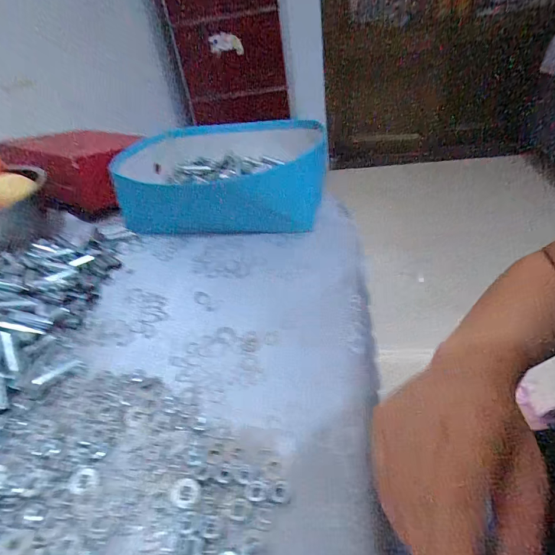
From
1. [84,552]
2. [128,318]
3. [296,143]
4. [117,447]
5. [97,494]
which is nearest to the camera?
[84,552]

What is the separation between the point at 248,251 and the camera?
46.5cm

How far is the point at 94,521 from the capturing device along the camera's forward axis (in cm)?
22.9

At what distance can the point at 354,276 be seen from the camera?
404 millimetres

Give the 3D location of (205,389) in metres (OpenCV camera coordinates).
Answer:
(-0.059, 0.093, 0.301)

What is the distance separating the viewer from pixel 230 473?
9.41 inches

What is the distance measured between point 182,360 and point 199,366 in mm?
19

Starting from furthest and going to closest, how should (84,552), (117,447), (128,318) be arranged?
1. (128,318)
2. (117,447)
3. (84,552)

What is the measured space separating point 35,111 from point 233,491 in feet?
2.529

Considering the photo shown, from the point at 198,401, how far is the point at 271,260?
0.672 feet

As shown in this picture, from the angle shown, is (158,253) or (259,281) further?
(158,253)

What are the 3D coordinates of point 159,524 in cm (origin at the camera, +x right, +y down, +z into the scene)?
(-7.3, 15.2, 22.3)

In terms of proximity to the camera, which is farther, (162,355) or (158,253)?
(158,253)

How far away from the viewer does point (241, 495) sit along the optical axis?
0.229m

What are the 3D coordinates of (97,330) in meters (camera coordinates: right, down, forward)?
(-0.187, 0.055, 0.377)

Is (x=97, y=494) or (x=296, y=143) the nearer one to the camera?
(x=97, y=494)

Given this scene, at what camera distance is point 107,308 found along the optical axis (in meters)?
0.401

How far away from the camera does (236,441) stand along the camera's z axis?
0.853ft

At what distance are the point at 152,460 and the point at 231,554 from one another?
0.280 feet

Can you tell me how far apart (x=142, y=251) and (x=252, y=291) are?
19.2 cm

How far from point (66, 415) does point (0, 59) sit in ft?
2.003

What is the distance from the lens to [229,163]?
0.558 m

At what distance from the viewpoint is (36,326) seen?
1.183ft
